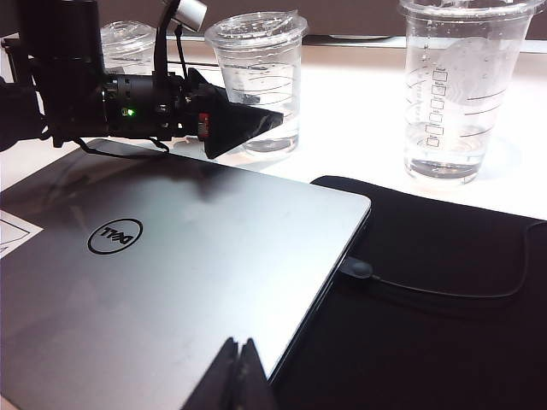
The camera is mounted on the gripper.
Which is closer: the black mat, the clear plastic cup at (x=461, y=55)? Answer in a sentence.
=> The black mat is closer to the camera.
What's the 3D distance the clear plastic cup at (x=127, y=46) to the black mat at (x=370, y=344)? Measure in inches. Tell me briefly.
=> approx 15.5 inches
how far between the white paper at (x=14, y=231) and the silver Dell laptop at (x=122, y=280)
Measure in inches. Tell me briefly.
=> Somewhere around 5.0 inches.
